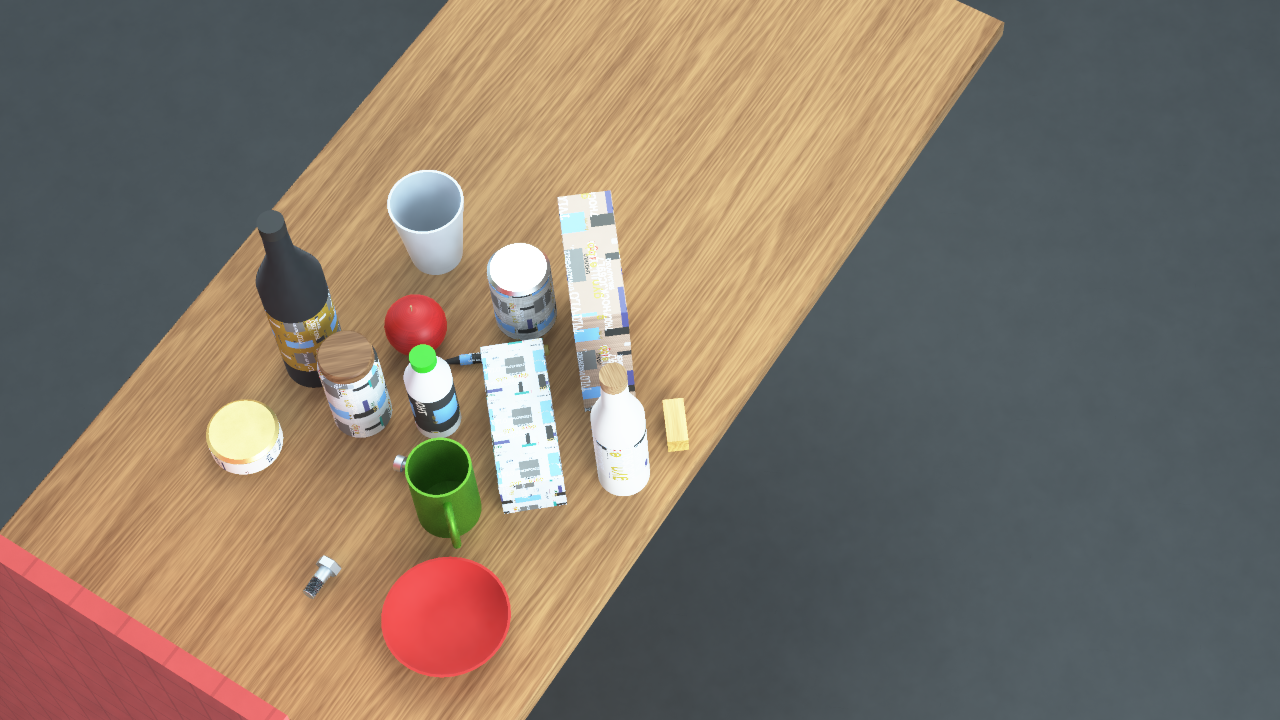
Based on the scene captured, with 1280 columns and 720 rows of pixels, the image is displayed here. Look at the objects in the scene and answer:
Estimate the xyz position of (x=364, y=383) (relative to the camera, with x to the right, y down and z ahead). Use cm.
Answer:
(-30.9, 2.6, 253.5)

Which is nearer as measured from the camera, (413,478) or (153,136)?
(413,478)

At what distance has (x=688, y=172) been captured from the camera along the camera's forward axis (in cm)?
280.4

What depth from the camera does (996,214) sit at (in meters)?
3.817

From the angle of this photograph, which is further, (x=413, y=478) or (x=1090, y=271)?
(x=1090, y=271)

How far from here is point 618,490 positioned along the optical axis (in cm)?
257.5

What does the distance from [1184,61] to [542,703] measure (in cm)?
160.7

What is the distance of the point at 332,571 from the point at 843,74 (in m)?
0.912

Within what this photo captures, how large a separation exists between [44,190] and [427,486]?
1.615 meters

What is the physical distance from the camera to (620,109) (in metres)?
2.856

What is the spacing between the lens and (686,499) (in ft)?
11.743

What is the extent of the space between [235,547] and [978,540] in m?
1.369

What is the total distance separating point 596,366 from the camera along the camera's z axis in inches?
100.58

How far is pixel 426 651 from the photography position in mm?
2499

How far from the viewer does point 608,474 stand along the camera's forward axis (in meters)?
2.548

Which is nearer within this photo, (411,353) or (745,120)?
(411,353)

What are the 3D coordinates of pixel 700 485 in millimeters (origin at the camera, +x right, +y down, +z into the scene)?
(96, 199, 3590)

